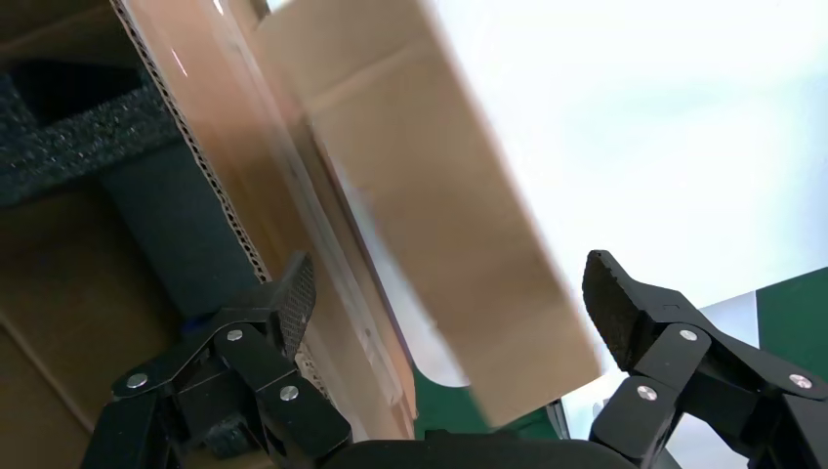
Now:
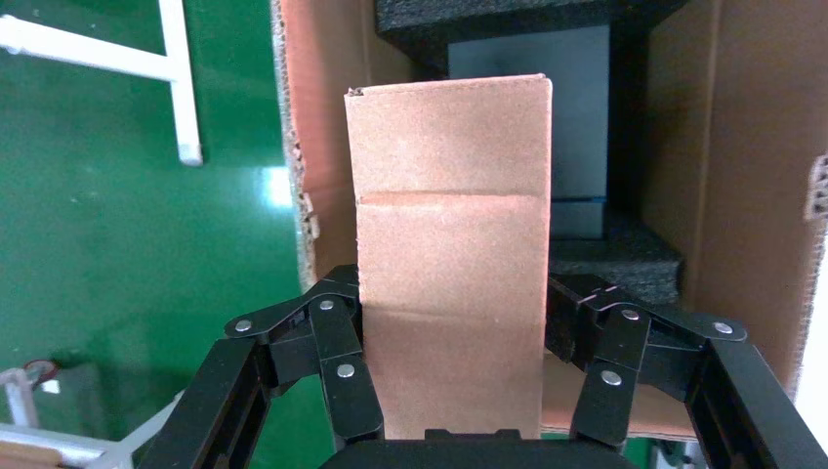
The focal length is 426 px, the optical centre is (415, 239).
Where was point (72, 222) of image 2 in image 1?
out of view
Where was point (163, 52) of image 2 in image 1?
out of view
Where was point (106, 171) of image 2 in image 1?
out of view
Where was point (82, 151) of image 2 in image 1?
out of view
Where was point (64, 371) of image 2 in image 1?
out of view
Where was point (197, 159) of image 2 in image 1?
out of view
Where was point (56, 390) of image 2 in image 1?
out of view
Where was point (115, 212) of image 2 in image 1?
out of view
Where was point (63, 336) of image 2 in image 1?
out of view
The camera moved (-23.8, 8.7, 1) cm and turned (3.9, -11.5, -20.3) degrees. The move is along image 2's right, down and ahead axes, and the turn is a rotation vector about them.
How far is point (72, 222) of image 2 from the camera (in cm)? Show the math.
Match in image 1: out of view, so can't triangulate
Estimated depth ≈ 142.5 cm
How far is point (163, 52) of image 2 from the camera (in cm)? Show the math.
Match in image 1: out of view, so can't triangulate
Estimated depth ≈ 117.3 cm
